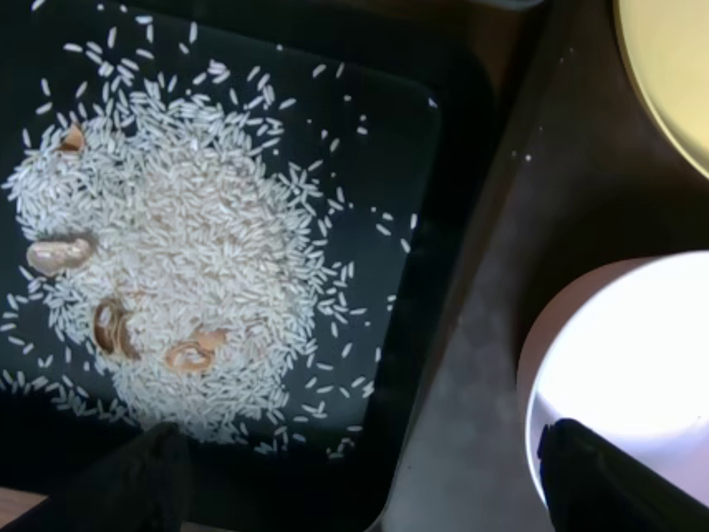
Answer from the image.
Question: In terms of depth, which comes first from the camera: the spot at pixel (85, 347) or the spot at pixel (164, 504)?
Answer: spot at pixel (164, 504)

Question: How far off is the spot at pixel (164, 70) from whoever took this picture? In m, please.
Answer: 0.203

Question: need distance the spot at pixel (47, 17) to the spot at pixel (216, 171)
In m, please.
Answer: 0.083

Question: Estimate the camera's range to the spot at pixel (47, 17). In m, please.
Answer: 0.198

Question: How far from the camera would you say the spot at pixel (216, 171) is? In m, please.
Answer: 0.207

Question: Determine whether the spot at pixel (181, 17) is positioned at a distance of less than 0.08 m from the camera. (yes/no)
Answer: No

